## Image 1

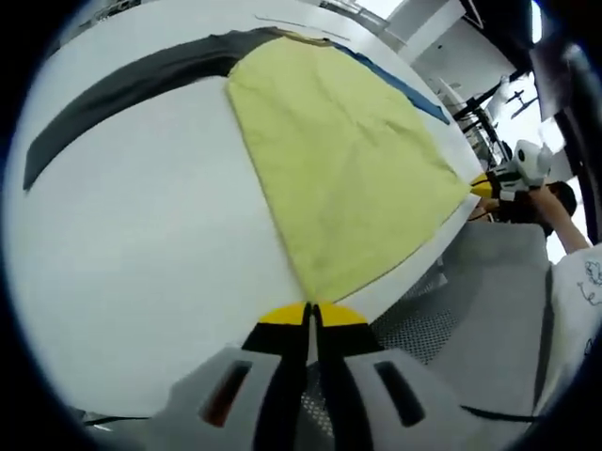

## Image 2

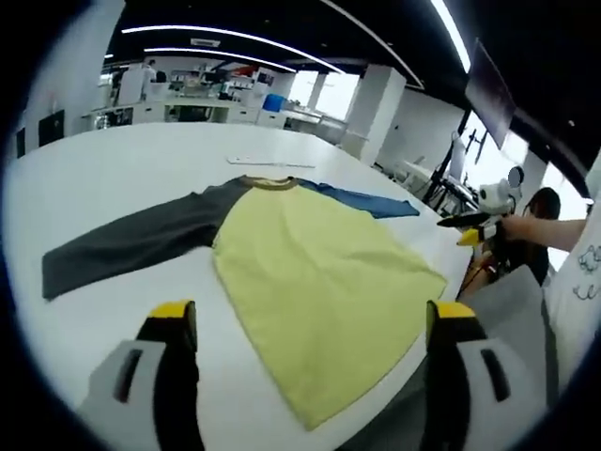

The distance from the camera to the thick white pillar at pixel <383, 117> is 407 cm.
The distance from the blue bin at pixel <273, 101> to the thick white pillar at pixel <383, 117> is 298 cm.
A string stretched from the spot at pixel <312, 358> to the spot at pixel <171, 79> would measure 674 cm.
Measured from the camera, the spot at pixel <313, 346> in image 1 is 12 cm away.
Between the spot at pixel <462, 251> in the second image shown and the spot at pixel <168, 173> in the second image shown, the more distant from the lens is the spot at pixel <462, 251> in the second image shown.
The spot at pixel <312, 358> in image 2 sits 16 cm from the camera.
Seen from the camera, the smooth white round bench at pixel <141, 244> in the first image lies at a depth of 9 cm.
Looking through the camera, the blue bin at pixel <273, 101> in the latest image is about 235 cm away.
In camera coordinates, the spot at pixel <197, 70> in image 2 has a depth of 395 cm.
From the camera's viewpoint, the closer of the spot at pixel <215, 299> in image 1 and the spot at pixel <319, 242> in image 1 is the spot at pixel <215, 299> in image 1.
